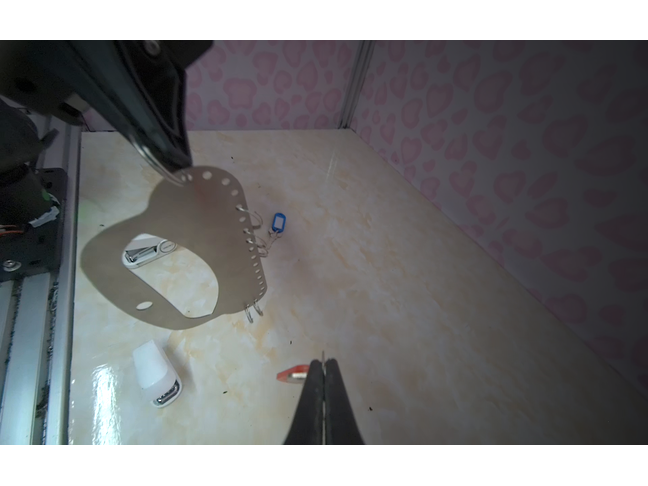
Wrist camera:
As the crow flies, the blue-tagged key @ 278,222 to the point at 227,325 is 7.5 in.
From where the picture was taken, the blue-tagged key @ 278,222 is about 16.6 in away.
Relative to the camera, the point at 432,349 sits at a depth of 13.4 in.
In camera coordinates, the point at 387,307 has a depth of 14.5 in.
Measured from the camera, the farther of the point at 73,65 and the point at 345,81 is the point at 345,81.
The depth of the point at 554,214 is 17.6 in.
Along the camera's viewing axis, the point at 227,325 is 11.5 in out.
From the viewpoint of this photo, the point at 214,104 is 24.4 in away.
